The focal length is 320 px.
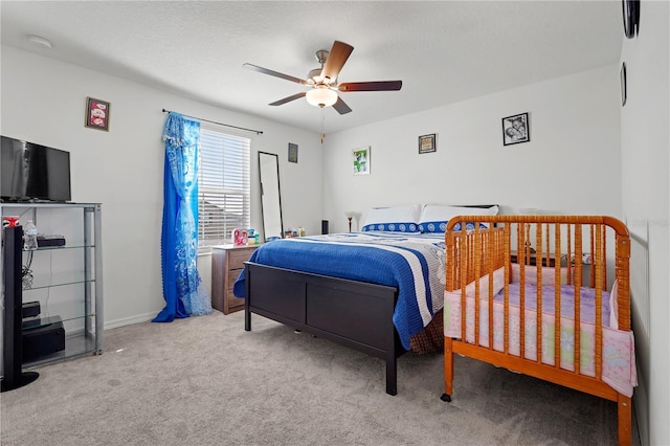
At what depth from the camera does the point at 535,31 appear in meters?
2.38

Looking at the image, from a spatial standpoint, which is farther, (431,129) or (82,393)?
(431,129)

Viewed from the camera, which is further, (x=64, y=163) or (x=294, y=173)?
(x=294, y=173)

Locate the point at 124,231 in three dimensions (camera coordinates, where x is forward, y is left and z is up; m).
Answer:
(3.18, 2.10, -0.09)

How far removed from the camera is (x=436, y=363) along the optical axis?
2.23m

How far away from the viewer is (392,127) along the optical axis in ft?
14.8

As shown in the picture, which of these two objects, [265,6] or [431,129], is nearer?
[265,6]

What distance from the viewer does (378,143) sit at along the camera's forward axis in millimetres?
4676

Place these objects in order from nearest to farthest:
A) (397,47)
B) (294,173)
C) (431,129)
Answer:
(397,47)
(431,129)
(294,173)

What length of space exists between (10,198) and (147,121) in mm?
1432

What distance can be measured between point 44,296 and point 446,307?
318 centimetres

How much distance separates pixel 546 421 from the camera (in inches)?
62.5

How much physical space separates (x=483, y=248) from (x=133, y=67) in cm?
330

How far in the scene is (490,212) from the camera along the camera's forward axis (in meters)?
3.51

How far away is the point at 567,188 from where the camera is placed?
3156mm

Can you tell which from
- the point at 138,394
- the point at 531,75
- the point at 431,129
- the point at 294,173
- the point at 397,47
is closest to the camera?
the point at 138,394

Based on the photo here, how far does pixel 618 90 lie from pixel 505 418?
304 cm

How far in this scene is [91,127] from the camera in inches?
116

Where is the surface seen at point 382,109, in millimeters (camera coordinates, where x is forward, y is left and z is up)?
(4129, -614, 1464)

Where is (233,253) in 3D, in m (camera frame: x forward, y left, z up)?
(3.58, 1.13, -0.35)

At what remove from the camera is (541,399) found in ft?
5.83

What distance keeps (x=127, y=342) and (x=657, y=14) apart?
362cm

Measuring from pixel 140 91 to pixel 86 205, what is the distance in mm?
1473
